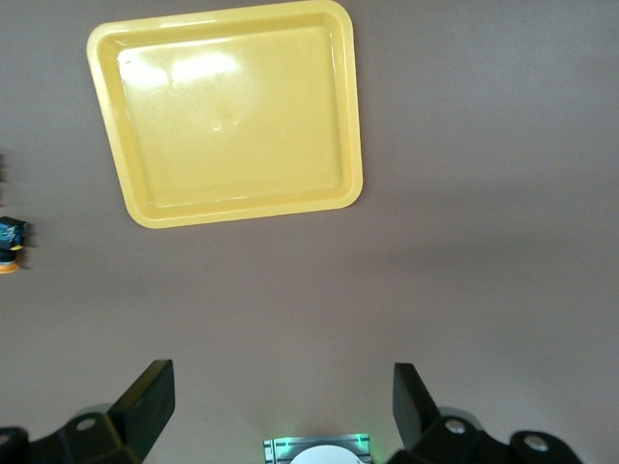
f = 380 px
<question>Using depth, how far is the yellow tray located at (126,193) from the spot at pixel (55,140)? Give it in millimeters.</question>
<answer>The distance is about 126 mm.</answer>
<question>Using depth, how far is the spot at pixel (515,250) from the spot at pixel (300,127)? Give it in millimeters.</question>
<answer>The distance is about 387 mm.</answer>
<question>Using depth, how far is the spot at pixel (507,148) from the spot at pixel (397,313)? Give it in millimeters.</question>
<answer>The distance is about 303 mm.</answer>
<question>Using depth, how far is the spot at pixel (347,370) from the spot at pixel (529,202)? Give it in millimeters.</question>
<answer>The distance is about 400 mm.</answer>
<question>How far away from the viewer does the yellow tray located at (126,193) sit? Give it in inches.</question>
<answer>20.4 in or so.</answer>
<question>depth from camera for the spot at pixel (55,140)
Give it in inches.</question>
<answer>About 20.5 in from the camera.</answer>
